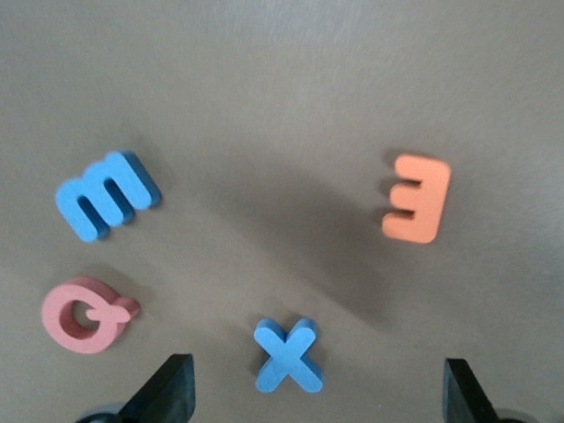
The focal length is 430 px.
lateral correction for the orange letter at 422,196 = right: 4 centimeters
gripper line to the orange letter at 422,196, vertical (wrist cam) = up: 7 centimeters
measured fingertip distance to the blue cross-shaped letter at 288,359 = 2 centimeters
